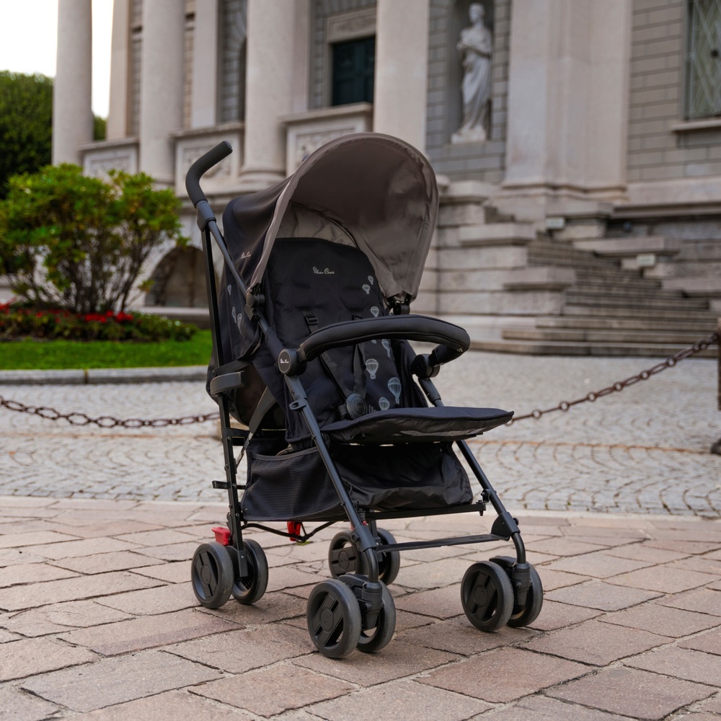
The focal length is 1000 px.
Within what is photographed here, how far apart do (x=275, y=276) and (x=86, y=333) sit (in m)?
10.7

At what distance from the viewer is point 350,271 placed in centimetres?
377

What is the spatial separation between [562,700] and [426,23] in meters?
16.0

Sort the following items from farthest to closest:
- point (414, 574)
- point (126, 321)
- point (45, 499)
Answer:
point (126, 321) > point (45, 499) > point (414, 574)

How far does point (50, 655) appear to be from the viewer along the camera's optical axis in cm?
288

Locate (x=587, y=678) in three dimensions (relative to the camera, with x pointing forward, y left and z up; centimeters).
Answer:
(280, -63, -89)

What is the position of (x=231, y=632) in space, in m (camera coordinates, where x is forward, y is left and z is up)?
(3.17, 0.41, -0.86)

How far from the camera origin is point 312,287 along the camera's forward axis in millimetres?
3627

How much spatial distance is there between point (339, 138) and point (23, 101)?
32748 mm

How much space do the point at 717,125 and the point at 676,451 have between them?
41.0 ft

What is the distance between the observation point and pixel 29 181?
45.1 ft

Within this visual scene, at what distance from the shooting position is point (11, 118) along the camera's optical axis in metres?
32.8

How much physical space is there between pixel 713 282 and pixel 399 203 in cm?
1344

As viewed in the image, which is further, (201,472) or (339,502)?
(201,472)

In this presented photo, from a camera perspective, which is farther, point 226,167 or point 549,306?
point 226,167

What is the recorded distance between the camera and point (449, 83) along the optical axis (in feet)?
69.0

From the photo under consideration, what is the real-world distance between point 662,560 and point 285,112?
52.2 feet

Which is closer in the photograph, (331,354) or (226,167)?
(331,354)

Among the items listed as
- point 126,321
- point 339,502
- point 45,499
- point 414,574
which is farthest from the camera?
point 126,321

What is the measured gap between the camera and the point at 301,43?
2395 cm

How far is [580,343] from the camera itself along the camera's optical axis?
14.4 meters

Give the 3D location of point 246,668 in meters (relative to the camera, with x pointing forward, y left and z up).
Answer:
(2.81, 0.32, -0.87)

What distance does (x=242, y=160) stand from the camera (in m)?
20.9
